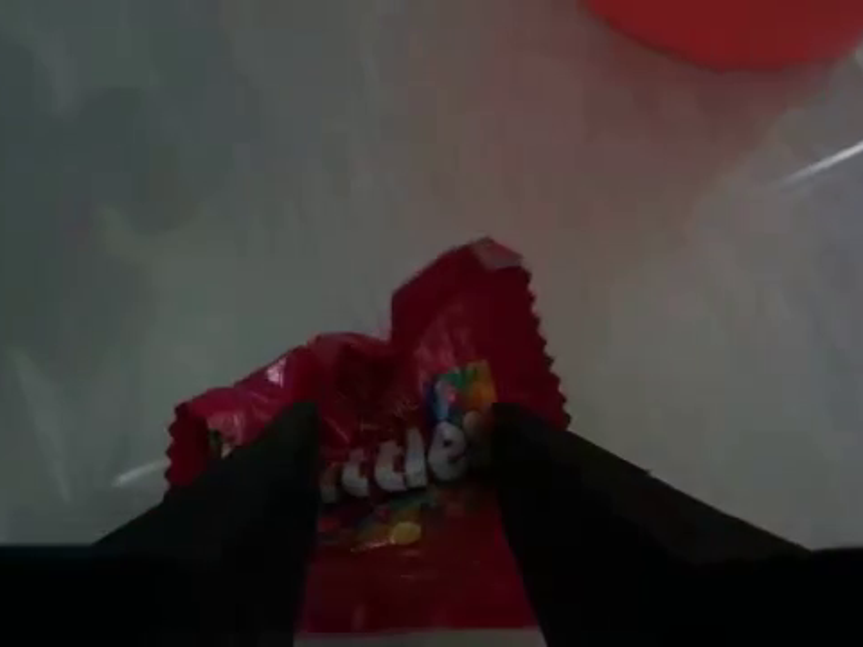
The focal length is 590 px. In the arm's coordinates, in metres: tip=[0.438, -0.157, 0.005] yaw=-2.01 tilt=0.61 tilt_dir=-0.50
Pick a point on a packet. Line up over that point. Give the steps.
Packet: pixel (459, 324)
Spot straight below the gripper: (413, 426)
Error right in the image ≈ 0.008 m
Error up in the image ≈ 0.018 m
Image right, in the arm's axes = (cos(yaw), sin(yaw)) = (cos(-2.01), sin(-2.01)) = (-0.425, -0.905)
Image up, in the arm's axes = (-sin(yaw), cos(yaw)) = (0.905, -0.425)
Move = error right · image right + error up · image up = 0.008 · (-0.425, -0.905) + 0.018 · (0.905, -0.425) = (0.013, -0.015) m
New position = tip + move = (0.438, -0.157) + (0.013, -0.015) = (0.451, -0.172) m
Distance to move = √(0.013² + (-0.015)²) = 0.01985 m
Lined up already (within 0.02 m)? 0.01985 < 0.02, so yes
